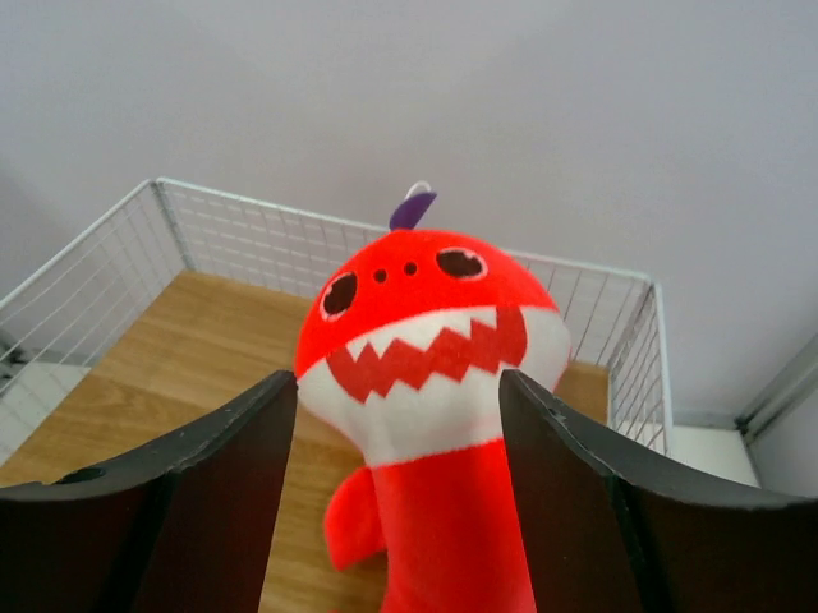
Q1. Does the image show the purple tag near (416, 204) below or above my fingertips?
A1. above

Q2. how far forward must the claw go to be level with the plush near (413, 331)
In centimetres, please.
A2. about 3.1 centimetres

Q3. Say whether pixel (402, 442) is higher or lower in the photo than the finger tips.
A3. lower

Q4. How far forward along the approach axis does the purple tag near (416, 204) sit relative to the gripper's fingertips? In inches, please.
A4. about 4.7 inches

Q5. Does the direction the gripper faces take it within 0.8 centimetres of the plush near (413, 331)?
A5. no

